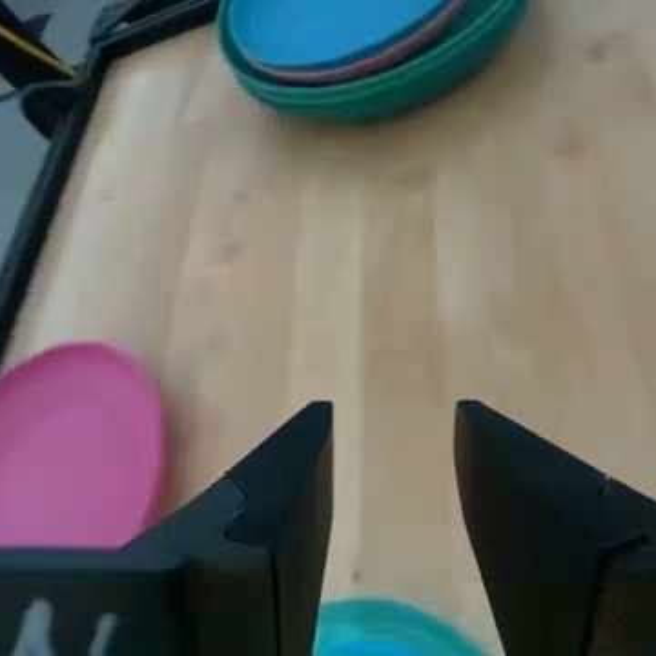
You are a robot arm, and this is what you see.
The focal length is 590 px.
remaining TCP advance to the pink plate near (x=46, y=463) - 9.3 inches
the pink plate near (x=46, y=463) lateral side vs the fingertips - left
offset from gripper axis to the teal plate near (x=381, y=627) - right: 0.3 inches; down: 6.2 inches
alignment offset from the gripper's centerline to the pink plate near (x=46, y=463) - left: 8.0 inches; down: 6.2 inches
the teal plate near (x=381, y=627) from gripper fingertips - 7.5 inches
